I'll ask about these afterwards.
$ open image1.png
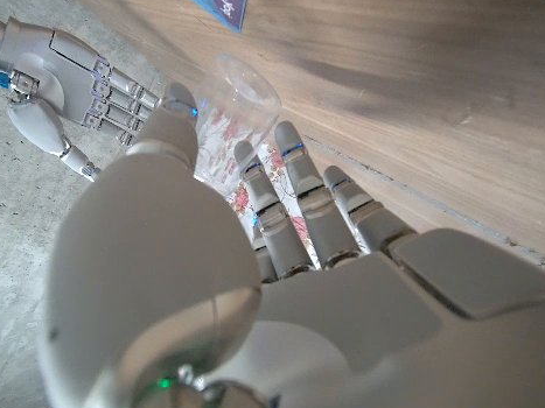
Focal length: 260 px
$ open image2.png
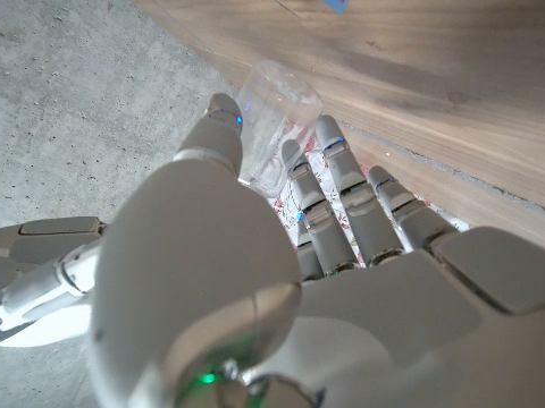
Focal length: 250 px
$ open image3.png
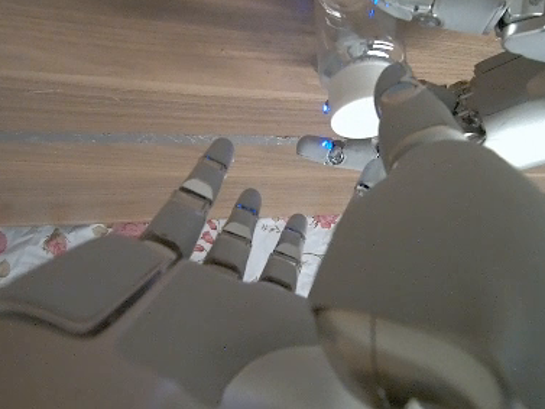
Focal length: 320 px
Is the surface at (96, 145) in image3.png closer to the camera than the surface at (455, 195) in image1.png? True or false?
false
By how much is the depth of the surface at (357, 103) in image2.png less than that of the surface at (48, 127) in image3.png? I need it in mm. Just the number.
95
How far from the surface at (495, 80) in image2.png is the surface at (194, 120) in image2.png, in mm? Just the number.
773
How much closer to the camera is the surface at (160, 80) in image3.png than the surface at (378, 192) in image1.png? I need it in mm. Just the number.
118
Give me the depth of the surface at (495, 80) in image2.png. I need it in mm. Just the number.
106
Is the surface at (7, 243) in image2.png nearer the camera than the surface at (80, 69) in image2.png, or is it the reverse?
surface at (7, 243) in image2.png
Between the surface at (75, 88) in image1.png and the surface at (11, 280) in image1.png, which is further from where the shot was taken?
surface at (11, 280) in image1.png
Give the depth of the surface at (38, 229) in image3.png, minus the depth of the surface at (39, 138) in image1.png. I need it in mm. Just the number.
301
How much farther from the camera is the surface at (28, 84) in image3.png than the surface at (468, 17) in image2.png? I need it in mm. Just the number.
202
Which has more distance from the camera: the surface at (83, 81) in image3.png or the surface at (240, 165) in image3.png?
surface at (240, 165) in image3.png
